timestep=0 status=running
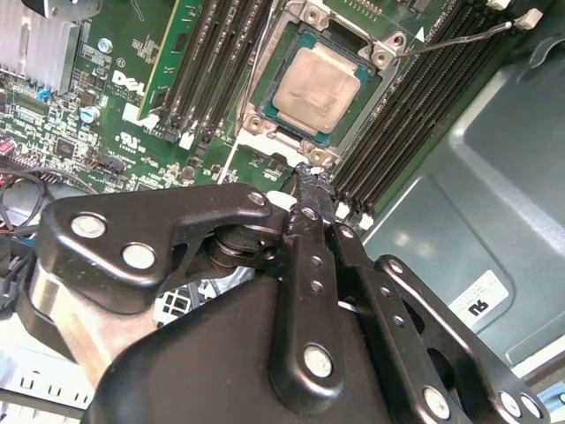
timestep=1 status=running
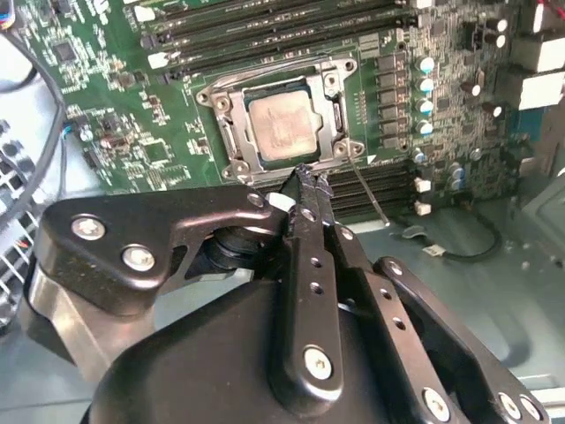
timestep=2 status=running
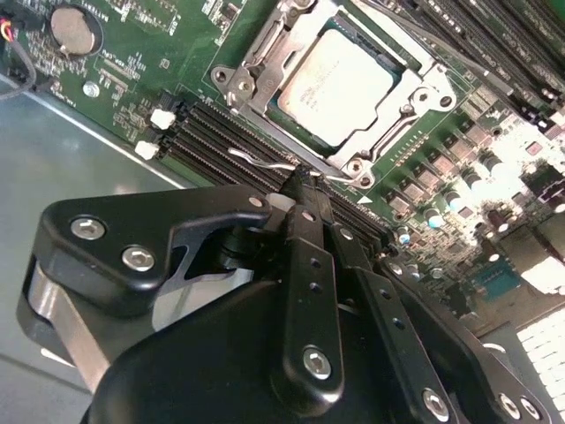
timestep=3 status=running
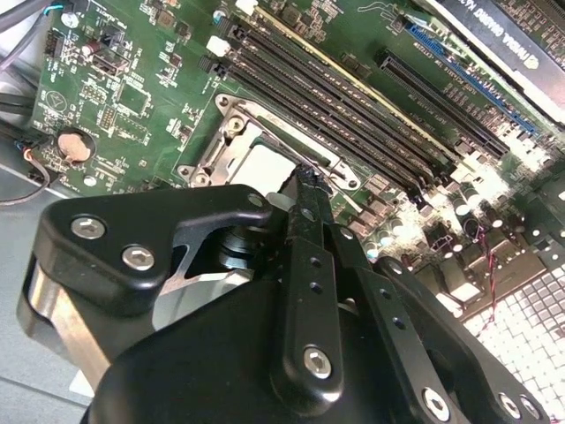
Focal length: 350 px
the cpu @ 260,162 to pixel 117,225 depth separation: 14 centimetres
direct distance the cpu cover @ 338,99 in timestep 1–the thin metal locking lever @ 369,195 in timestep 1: 8 centimetres
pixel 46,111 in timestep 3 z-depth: 21 centimetres
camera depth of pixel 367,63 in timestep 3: 18 centimetres
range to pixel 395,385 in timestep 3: 7 centimetres
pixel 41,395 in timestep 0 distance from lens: 25 centimetres
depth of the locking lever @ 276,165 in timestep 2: 19 centimetres
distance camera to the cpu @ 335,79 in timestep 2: 16 centimetres
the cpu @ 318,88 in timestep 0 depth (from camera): 21 centimetres
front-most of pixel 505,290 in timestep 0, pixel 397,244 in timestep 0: pixel 505,290 in timestep 0
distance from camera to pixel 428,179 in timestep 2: 18 centimetres
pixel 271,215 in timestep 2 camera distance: 11 centimetres
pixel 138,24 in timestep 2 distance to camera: 16 centimetres
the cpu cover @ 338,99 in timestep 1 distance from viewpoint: 22 centimetres
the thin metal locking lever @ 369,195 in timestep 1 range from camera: 26 centimetres
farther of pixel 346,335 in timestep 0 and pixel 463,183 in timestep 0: pixel 463,183 in timestep 0
